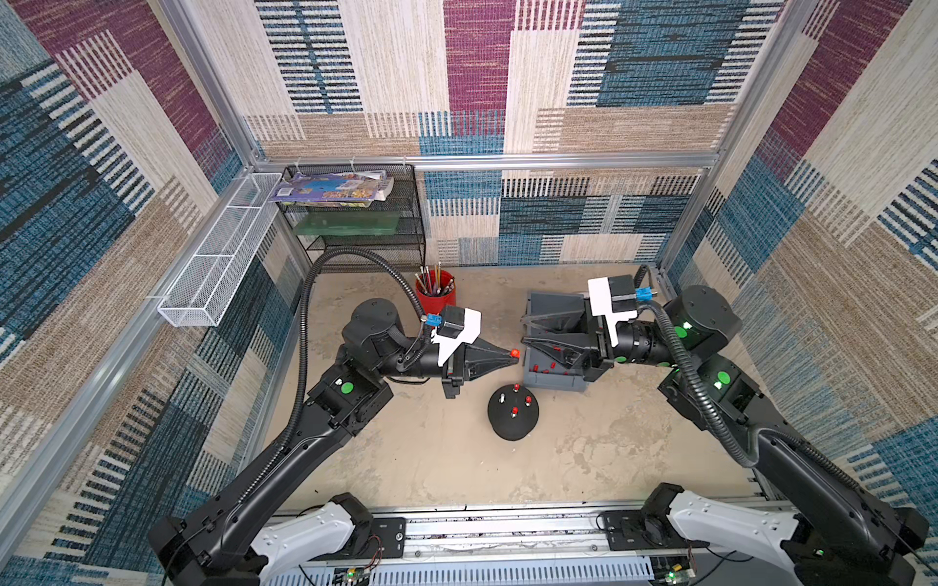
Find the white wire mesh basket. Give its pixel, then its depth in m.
(199, 294), 0.713 m
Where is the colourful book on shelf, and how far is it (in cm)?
(352, 188), 83.6 cm
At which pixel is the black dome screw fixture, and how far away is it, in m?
(514, 409), 0.784 m
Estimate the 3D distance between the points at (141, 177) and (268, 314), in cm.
45.8
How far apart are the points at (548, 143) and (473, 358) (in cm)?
68.5
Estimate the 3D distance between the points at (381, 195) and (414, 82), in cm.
25.3
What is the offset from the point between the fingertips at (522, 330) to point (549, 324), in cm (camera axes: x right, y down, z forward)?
3.9, -0.7, 2.5
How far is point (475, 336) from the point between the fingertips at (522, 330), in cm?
6.8
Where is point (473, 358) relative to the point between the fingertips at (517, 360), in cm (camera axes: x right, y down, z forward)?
-6.1, -0.8, -2.9
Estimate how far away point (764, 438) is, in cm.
41.3
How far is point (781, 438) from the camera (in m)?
0.41
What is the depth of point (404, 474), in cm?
82.8
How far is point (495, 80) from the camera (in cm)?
81.9
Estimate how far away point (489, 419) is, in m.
0.85
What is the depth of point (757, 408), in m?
0.43
